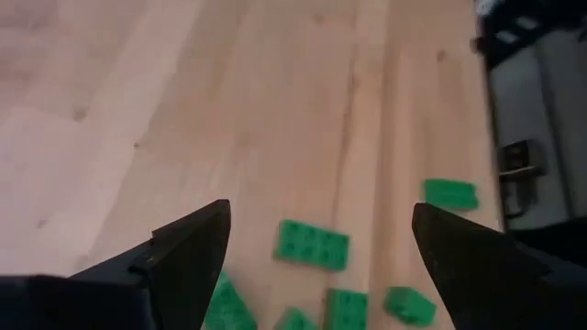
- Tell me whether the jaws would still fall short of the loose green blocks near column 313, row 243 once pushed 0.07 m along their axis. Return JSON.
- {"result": true}
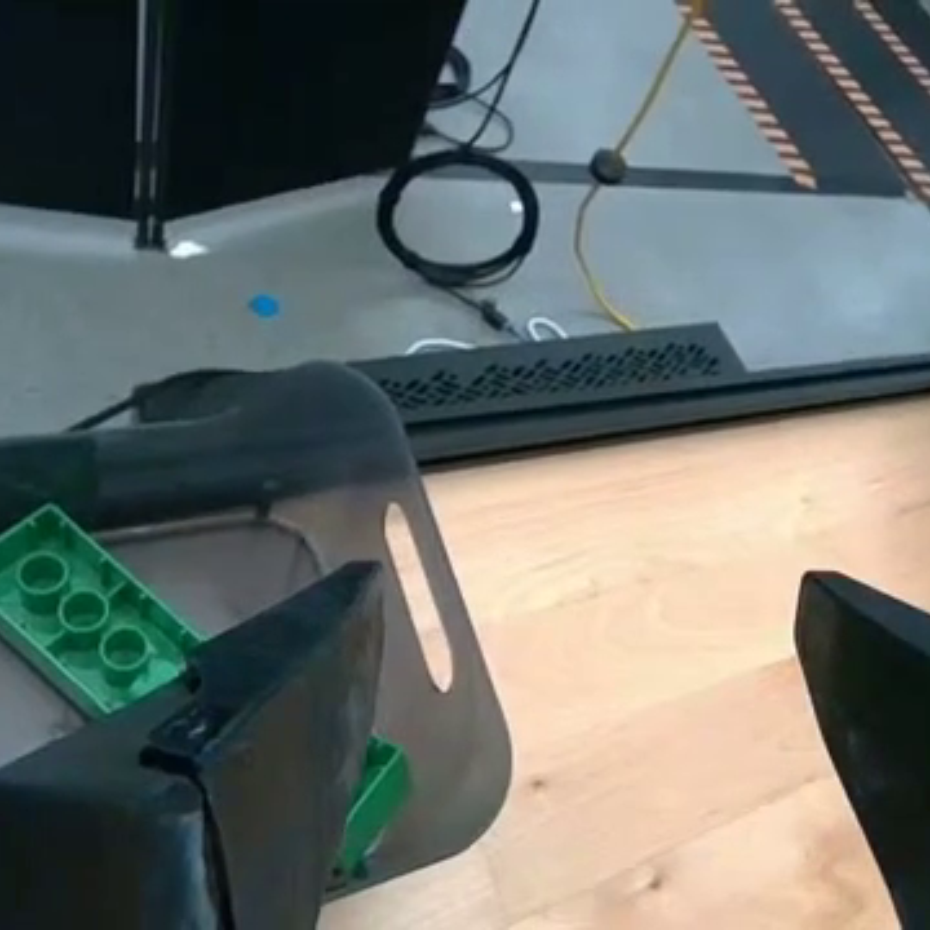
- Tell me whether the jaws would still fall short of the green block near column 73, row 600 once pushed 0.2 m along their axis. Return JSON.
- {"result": false}
